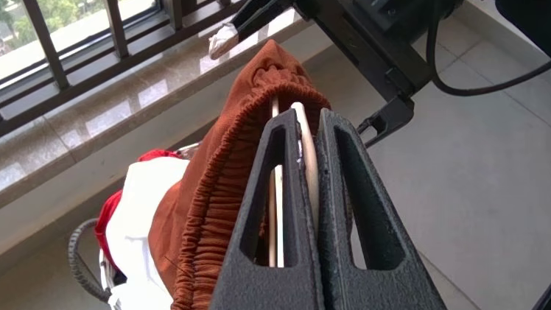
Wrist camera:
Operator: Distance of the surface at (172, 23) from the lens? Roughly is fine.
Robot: That's 0.97 m.
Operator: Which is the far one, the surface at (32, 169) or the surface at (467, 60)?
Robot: It's the surface at (467, 60).
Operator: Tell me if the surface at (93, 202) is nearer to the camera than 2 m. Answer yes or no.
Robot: Yes.
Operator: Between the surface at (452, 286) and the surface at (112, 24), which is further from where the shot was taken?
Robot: It's the surface at (452, 286).
